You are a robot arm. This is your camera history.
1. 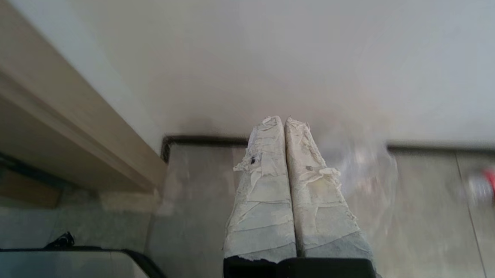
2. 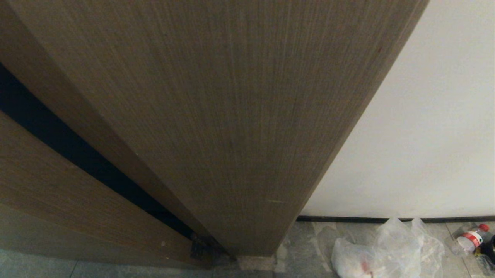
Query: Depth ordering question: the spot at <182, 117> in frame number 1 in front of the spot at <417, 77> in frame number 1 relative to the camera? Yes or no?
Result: no
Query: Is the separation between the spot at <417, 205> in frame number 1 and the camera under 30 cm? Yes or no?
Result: no
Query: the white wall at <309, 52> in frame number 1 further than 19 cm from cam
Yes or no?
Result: yes
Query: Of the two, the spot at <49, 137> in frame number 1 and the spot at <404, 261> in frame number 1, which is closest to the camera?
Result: I'd say the spot at <49, 137> in frame number 1.
